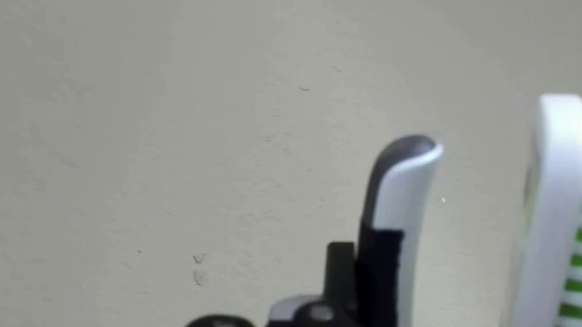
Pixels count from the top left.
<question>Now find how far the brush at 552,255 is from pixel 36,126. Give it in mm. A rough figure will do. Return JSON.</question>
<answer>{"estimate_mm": 437}</answer>
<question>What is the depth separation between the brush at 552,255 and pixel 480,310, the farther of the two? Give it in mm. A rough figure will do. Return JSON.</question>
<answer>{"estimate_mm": 484}</answer>
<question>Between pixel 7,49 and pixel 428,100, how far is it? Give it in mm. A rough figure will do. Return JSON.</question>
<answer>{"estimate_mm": 383}</answer>
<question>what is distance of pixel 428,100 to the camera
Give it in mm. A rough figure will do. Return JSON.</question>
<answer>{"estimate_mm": 631}</answer>
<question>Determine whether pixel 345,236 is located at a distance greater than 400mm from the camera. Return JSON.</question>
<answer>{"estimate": true}</answer>
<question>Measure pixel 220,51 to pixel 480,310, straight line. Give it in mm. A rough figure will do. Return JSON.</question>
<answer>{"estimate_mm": 362}</answer>
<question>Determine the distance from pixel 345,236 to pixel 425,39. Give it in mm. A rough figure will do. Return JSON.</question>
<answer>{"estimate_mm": 234}</answer>
